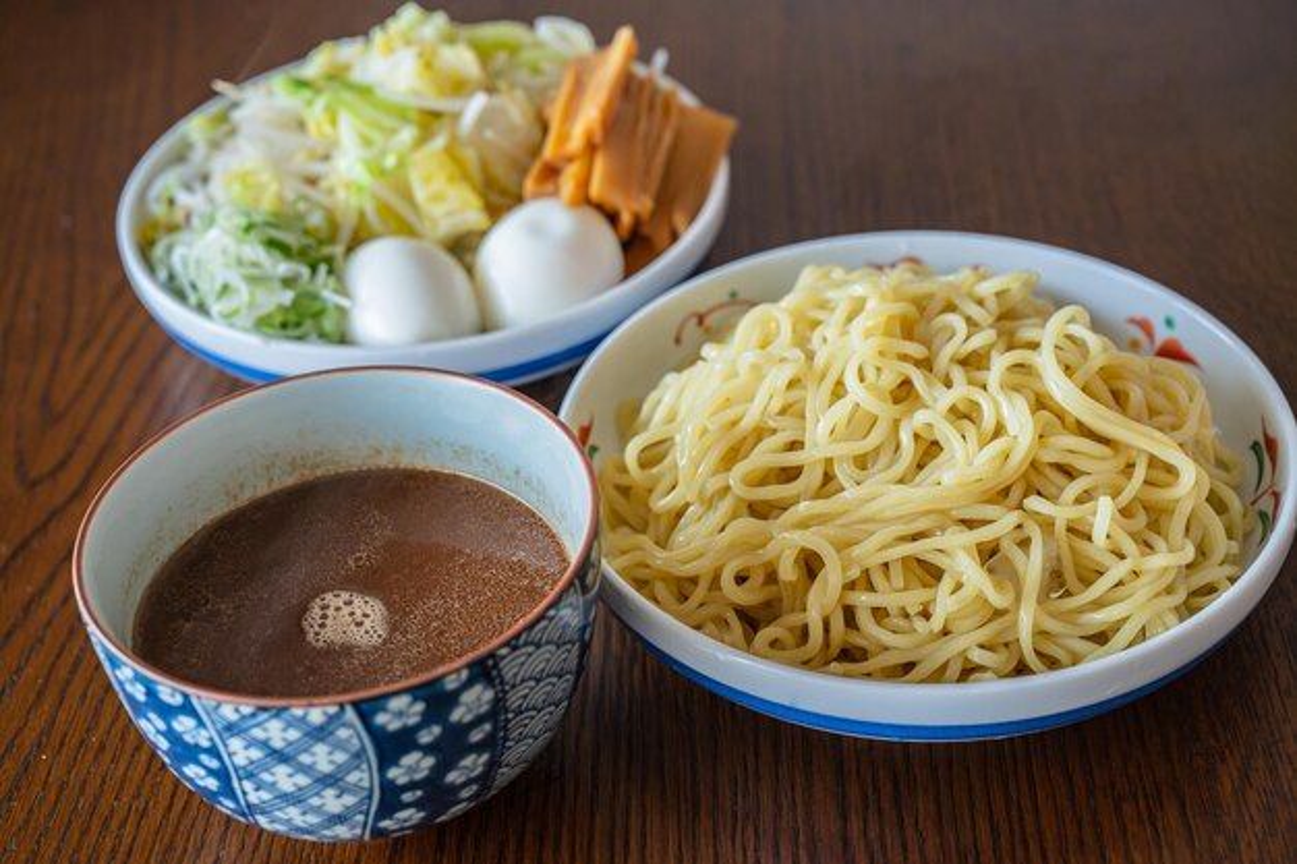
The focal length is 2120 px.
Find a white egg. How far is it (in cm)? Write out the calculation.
Position in the image: (545, 262)
Edges: (479, 291), (612, 231)
Apparent size = sqrt((612 - 479)^2 + (291 - 231)^2) = 146 px
Real size: about 5.2 cm
Depth = focal length * real size / apparent size = 2120 * 5.2 / 146 = 75.5 cm
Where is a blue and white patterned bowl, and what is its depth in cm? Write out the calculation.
Position in the image: (376, 726)
Edges: (77, 589), (591, 618)
Apparent size = sqrt((591 - 77)^2 + (618 - 589)^2) = 515 px
Real size: about 13.3 cm
Depth = focal length * real size / apparent size = 2120 * 13.3 / 515 = 54.7 cm
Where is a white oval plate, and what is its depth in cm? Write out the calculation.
Position in the image: (431, 355)
Edges: (137, 293), (684, 276)
Apparent size = sqrt((684 - 137)^2 + (293 - 276)^2) = 547 px
Real size: about 18.8 cm
Depth = focal length * real size / apparent size = 2120 * 18.8 / 547 = 72.9 cm
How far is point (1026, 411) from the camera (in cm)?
61.5
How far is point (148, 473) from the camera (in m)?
0.57
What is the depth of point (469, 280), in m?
0.76
